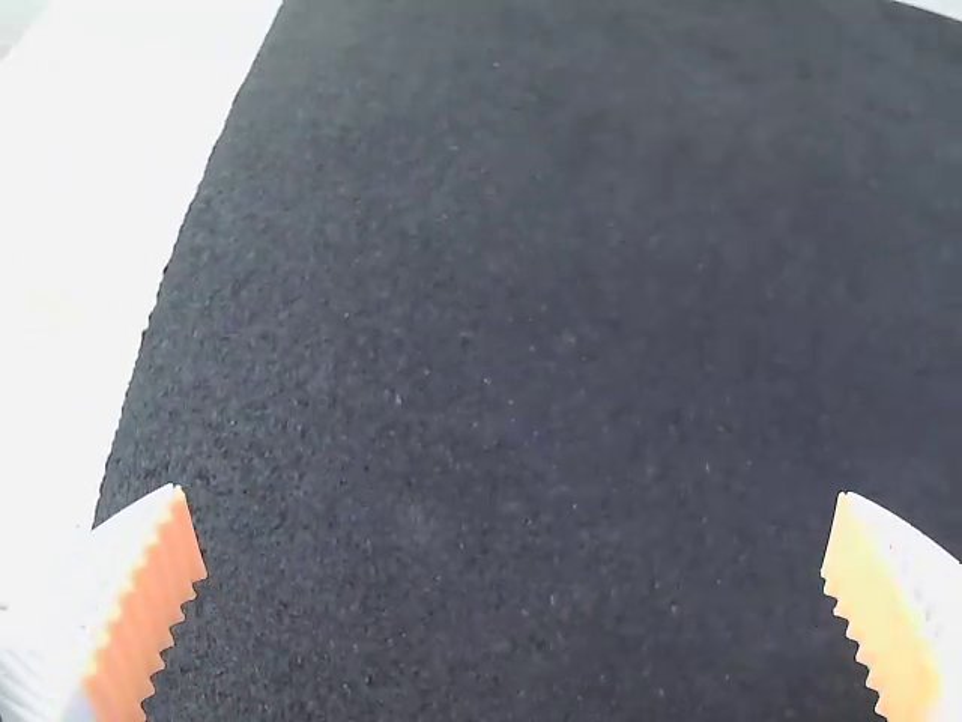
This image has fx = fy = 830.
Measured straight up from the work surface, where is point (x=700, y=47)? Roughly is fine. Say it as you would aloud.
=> Zero millimetres
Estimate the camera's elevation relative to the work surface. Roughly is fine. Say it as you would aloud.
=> Two hundred fifty-nine millimetres
